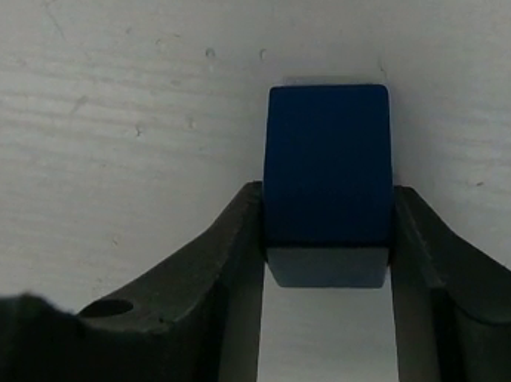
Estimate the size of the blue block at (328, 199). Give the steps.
Real size ≈ 5.0 cm
Endpoints: (328, 86), (328, 285)
Size in pixels = 285 - 86 = 199 px
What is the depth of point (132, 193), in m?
0.159
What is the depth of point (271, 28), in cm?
14.4
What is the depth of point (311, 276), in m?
0.143
